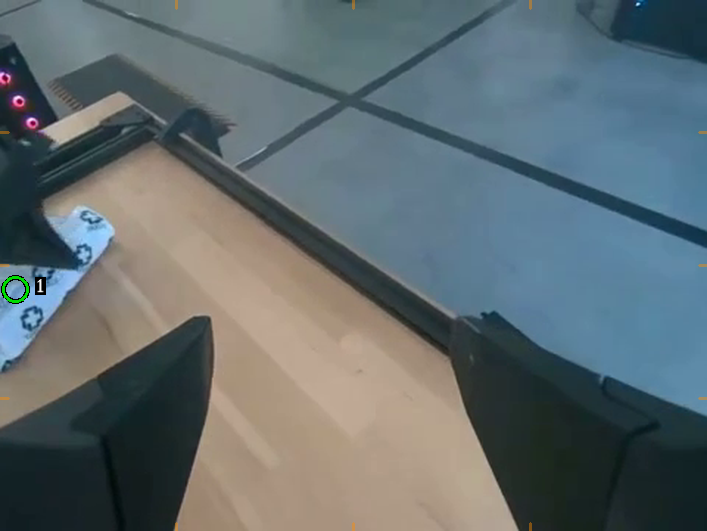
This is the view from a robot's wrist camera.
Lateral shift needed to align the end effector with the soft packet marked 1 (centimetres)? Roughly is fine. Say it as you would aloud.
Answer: Left twenty-seven centimetres
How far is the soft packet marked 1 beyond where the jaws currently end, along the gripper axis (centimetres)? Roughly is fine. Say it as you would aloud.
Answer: Thirty centimetres
